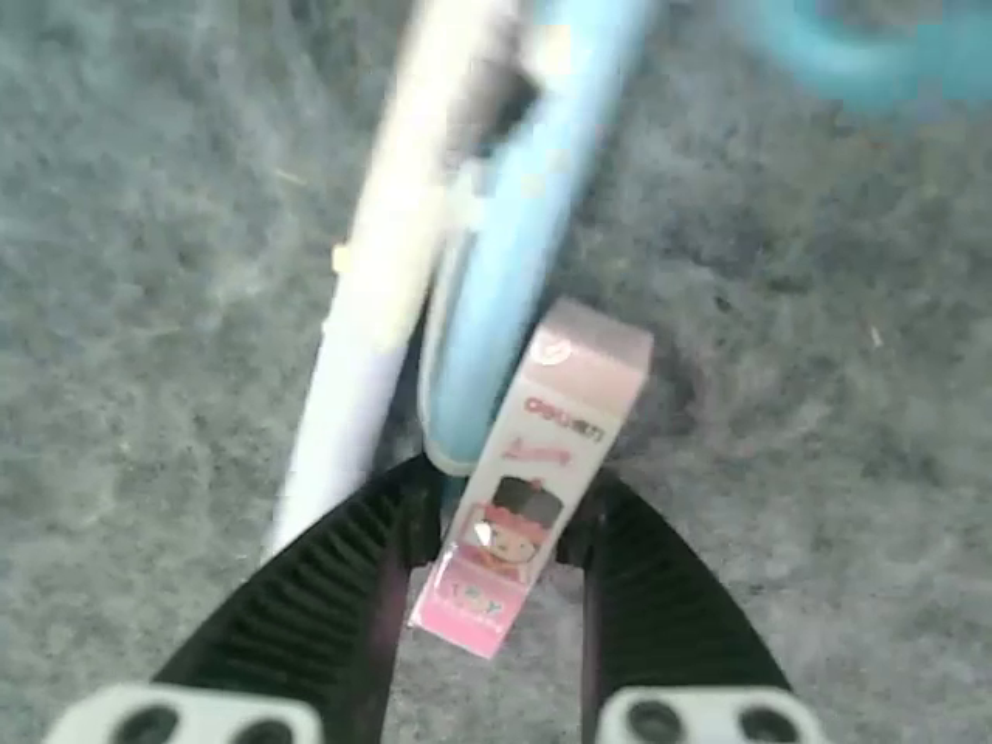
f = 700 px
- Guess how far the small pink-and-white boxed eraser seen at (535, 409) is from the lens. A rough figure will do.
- around 0.10m
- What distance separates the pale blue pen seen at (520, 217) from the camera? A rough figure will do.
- around 0.09m
